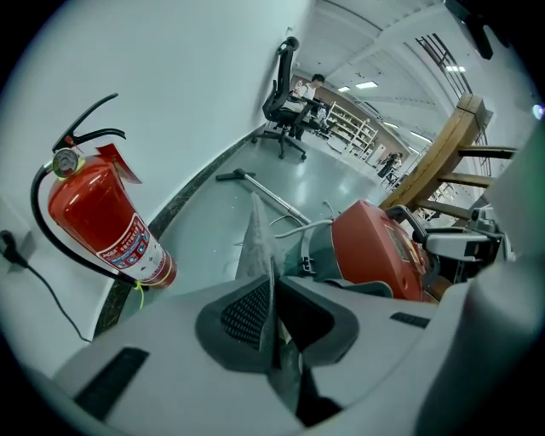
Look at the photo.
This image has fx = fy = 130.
[request] Between the spot at (152, 221) and the vacuum wand seen at (264, 192), which is nearer the lens?
[reply] The spot at (152, 221)
[request] Along the optical axis, what's the offset from the spot at (165, 294) to the spot at (259, 178)? I need it in millimetres. Roughly is fine.
[reply] 602 mm
[request] If you measured from the camera, would the spot at (157, 213) or the spot at (205, 238) be closer?
[reply] The spot at (157, 213)
[request] What's the camera depth reading for the spot at (184, 156)? I need it in millimetres. Roughly is fine.
[reply] 440 mm
[request] I'd like the distance from the camera to the spot at (363, 129). I need it in millimetres. Roughly is fine.
[reply] 4539 mm
[request] The vacuum wand seen at (264, 192) and the spot at (259, 178): distance? I need it in millimetres. Roughly is fine.
[reply] 245 mm
[request] distance from the spot at (184, 156) to the spot at (165, 294)? I need it in millimetres. Roughly is fine.
[reply] 526 mm
